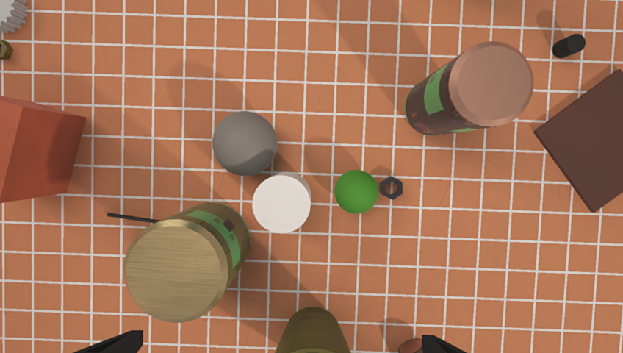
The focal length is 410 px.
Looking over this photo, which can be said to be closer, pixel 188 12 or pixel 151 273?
pixel 151 273

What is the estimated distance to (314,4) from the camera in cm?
38.0

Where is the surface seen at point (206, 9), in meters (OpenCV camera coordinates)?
(-0.098, -0.156, 0.380)

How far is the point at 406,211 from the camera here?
0.390 m

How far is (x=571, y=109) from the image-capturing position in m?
0.378

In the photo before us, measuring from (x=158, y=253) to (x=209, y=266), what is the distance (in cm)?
3.7

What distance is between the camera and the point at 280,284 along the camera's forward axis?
0.394 metres

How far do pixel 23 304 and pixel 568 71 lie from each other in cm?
56.8

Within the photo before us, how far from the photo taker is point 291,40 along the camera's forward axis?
38.2cm

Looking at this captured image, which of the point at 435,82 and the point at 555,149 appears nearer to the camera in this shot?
the point at 435,82

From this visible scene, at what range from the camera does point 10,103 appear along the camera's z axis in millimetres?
303

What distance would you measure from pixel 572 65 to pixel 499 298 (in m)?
0.231

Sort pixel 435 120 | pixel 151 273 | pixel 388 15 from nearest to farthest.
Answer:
pixel 151 273, pixel 435 120, pixel 388 15

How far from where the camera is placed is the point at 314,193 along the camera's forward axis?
1.277 feet

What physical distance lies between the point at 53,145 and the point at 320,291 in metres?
0.273

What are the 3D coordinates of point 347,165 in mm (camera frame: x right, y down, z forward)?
(34, -11, 388)

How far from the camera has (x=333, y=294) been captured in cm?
39.4
